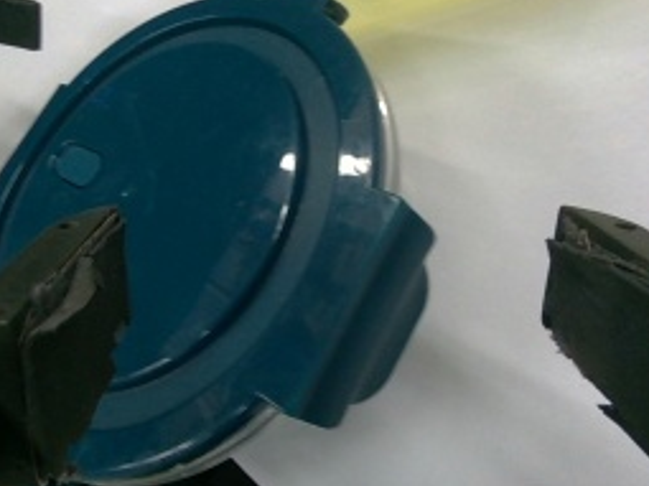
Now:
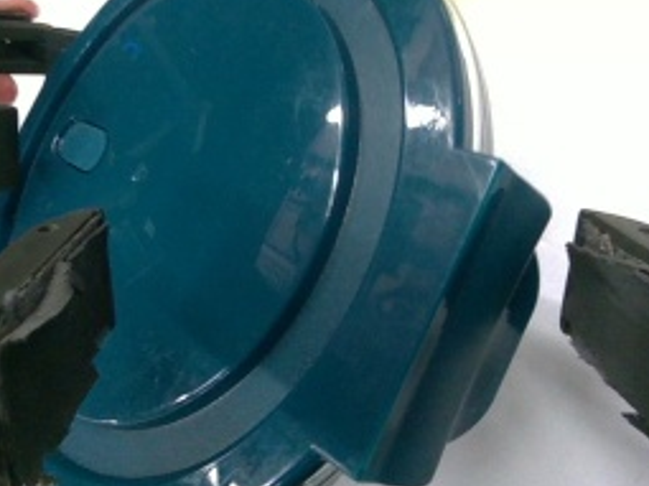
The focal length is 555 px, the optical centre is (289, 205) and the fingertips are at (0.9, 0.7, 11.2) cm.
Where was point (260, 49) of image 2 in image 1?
[236, 104]
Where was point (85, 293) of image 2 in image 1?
[104, 289]
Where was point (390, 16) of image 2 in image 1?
[335, 90]
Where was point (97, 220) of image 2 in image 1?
[115, 218]
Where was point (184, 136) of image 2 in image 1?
[168, 164]
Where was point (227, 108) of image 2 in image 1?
[206, 146]
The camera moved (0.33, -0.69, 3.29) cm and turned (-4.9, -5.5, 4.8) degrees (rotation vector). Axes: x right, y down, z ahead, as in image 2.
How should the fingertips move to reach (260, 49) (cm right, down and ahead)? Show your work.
Match in image 1: (236, 104)
Lens distortion: small, but there's too little parallax to triangulate reliably
Depth ≈ 11.7 cm
Right of the camera = (x - centre x) * depth / focal length = (260 - 289) * 11.7 / 555 = -0.6 cm
Down from the camera = (y - centre y) * depth / focal length = (49 - 205) * 11.7 / 555 = -3.3 cm
From the fingertips = (right, down, depth) - fingertips = (-0.6, -3.3, 11.7) - (0.9, 0.7, 11.2) = (-1.5, -4.0, 0.5) cm
Between the fingers? no
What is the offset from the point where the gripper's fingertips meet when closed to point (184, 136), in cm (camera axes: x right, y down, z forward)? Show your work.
Match in image 1: (168, 164)
Lens distortion: small
Corrected for the turn = (168, 164) rotated by (4.9, 5.5, -4.8) degrees = (217, 125)
Parallax in x = 217 - 184 = 33 px
Pixels from centre = 217 - 289 = -72 px
Depth = (focal length * move right - pixels from centre * move ahead) / parallax = (555 * 0.33 - (-72) * 3.29) / 33 = (183.15 - (-236.88)) / 33 = 420.03 / 33 = 12.7 cm
Right of the camera = (x - centre x) * depth / focal length = (184 - 289) * 12.7 / 555 = -2.4 cm
Down from the camera = (y - centre y) * depth / focal length = (136 - 205) * 12.7 / 555 = -1.6 cm
From the fingertips = (right, down, depth) - fingertips = (-2.4, -1.6, 12.7) - (0.9, 0.7, 11.2) = (-3.3, -2.3, 1.5) cm
Between the fingers? no
